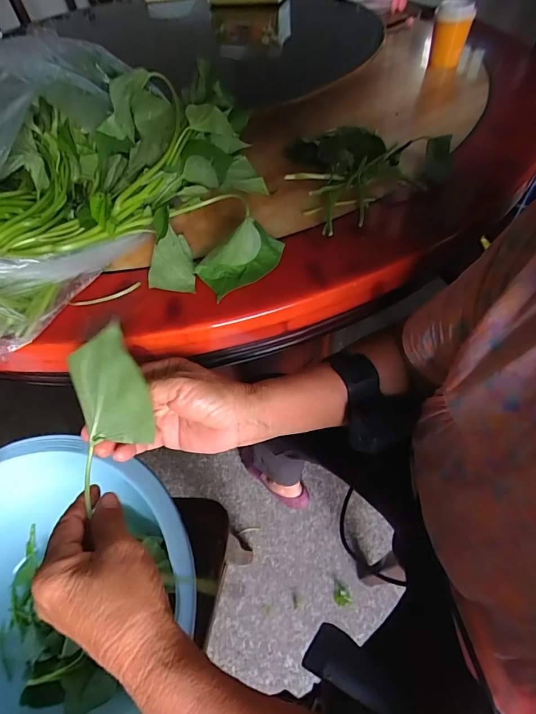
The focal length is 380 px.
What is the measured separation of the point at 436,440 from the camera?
329 mm

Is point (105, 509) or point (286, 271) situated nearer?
point (105, 509)

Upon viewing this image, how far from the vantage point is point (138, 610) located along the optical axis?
0.703 feet

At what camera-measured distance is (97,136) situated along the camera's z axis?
361 mm

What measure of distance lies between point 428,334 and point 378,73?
473mm

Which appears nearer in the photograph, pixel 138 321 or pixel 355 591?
pixel 138 321

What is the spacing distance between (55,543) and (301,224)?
1.135 ft

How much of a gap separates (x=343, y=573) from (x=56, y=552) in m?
0.785

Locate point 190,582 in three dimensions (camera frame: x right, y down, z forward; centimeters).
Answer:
(-7.7, 22.4, 37.4)

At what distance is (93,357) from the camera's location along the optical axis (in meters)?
0.267

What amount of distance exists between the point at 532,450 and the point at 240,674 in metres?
0.833

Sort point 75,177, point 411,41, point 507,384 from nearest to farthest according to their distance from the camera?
point 507,384
point 75,177
point 411,41

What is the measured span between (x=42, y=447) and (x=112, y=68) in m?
0.412

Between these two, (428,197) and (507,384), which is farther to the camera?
(428,197)

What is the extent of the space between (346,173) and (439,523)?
0.372 metres

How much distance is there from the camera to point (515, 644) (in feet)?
0.809

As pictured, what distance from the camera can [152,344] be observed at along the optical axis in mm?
322

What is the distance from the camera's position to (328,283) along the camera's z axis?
33.7 cm

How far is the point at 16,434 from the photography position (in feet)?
3.786

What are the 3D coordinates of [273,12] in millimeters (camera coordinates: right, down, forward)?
(11, -679, 739)

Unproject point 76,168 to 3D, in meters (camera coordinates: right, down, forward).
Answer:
(-0.186, -0.183, 0.365)

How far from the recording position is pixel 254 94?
1.015 m

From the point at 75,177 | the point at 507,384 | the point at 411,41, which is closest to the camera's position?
the point at 507,384
